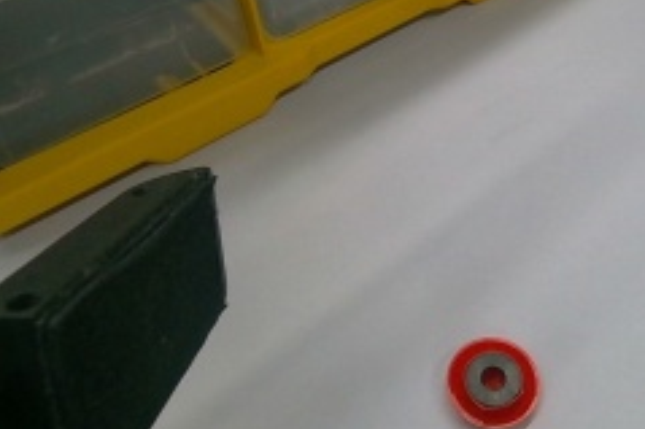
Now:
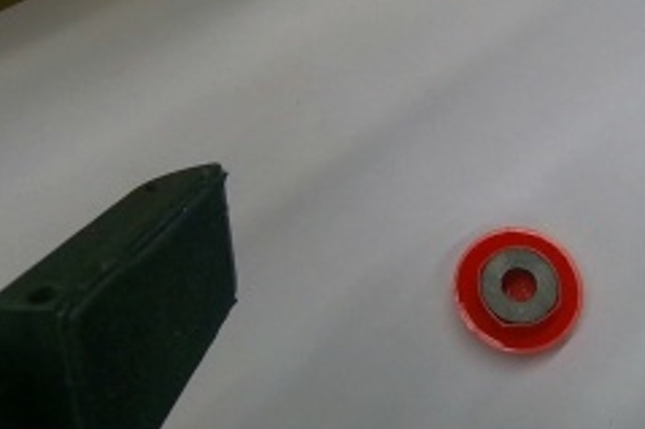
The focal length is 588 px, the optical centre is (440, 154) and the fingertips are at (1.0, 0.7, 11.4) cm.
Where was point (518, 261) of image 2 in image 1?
[493, 361]
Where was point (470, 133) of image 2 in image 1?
[458, 268]
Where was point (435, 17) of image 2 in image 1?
[430, 181]
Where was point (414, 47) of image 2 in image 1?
[414, 204]
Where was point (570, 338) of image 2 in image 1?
[533, 418]
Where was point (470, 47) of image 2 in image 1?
[458, 203]
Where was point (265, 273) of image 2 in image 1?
[290, 382]
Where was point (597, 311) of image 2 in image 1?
[554, 398]
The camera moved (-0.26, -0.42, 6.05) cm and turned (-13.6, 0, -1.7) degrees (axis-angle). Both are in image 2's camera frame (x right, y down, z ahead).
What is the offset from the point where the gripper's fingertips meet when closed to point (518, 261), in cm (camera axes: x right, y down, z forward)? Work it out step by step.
Same point in image 1: (493, 361)
Lens distortion: small
With the camera's turn undone = (493, 361) rotated by (13.6, 0, 1.7) degrees = (486, 215)
Parallax in y = 215 - 261 = -46 px
Pixels from centre = 215 - 154 = 61 px
Depth = (focal length * move down - pixels from centre * move ahead) / parallax = (588 * (-0.42) - 61 * 6.05) / (-46) = (-246.96 - 369.05) / (-46) = -616.01 / (-46) = 13.4 cm
Right of the camera = (x - centre x) * depth / focal length = (518 - 440) * 13.4 / 588 = 1.8 cm
Down from the camera = (y - centre y) * depth / focal length = (261 - 154) * 13.4 / 588 = 2.4 cm
Offset = (right, down, depth) - fingertips = (1.8, 2.4, 13.4) - (1.0, 0.7, 11.4) = (0.8, 1.7, 2.0) cm
Between the fingers? no
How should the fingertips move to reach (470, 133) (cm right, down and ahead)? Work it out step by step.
Same point in image 1: (458, 268)
Lens distortion: small, but there's too little parallax to triangulate reliably
Estimated depth ~ 16.2 cm
Right of the camera = (x - centre x) * depth / focal length = (470 - 440) * 16.2 / 588 = 0.8 cm
Down from the camera = (y - centre y) * depth / focal length = (133 - 154) * 16.2 / 588 = -0.6 cm
Offset = (right, down, depth) - fingertips = (0.8, -0.6, 16.2) - (1.0, 0.7, 11.4) = (-0.2, -1.3, 4.8) cm
Between the fingers? no
